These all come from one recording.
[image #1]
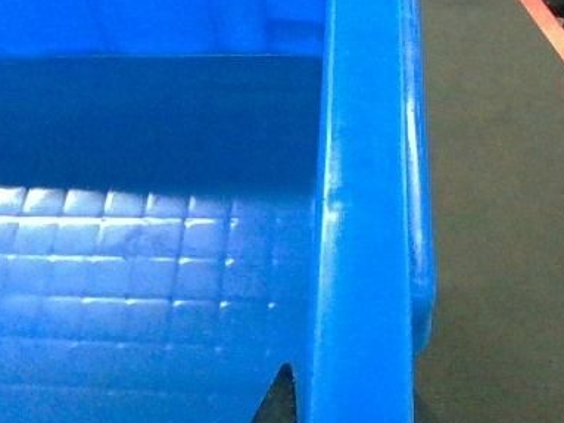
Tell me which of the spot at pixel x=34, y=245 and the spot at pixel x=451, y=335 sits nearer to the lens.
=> spot at pixel x=34, y=245
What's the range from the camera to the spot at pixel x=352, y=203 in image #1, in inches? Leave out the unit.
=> 3.7
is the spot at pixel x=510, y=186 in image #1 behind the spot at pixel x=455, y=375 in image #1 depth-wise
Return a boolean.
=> true
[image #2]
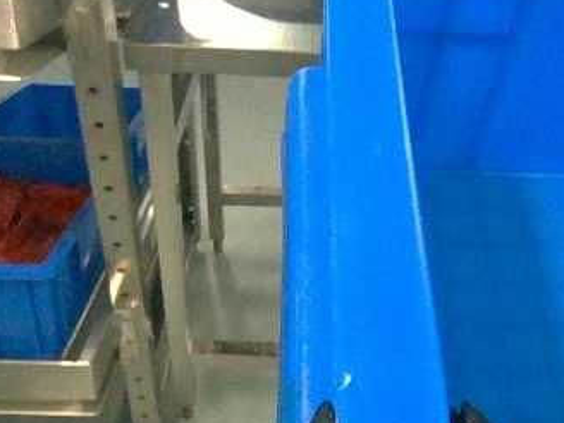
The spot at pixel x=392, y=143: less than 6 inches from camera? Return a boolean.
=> true
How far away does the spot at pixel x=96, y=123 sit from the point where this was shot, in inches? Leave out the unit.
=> 37.6
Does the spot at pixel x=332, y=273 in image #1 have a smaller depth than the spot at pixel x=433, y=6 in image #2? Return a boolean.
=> true
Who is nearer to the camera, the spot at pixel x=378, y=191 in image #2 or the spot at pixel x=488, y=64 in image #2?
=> spot at pixel x=378, y=191 in image #2
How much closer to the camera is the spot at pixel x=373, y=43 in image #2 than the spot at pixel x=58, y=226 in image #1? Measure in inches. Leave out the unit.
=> 5.8
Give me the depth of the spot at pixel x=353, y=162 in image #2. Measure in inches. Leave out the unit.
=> 4.5
